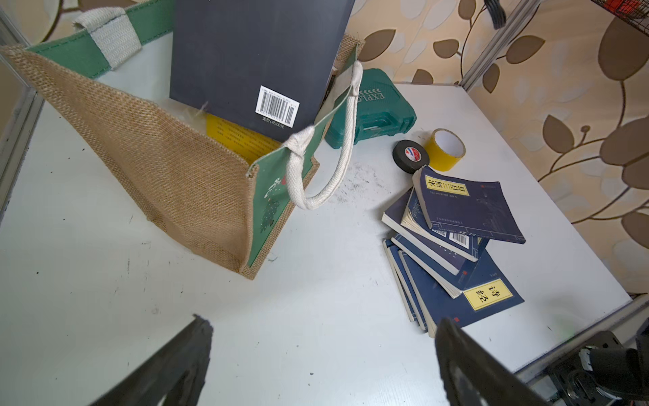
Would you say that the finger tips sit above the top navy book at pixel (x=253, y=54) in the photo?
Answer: Nope.
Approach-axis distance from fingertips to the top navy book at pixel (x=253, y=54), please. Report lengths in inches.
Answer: 8.2 inches.
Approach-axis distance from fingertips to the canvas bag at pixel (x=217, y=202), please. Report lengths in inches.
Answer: 4.3 inches.
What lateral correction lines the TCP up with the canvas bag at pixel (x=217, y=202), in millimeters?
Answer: Left 89 millimeters.
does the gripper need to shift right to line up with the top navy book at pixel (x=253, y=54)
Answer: Nope.
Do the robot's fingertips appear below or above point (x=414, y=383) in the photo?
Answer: Above.
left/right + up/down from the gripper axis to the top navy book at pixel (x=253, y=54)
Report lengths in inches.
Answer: Left 2.8 inches and up 4.3 inches.
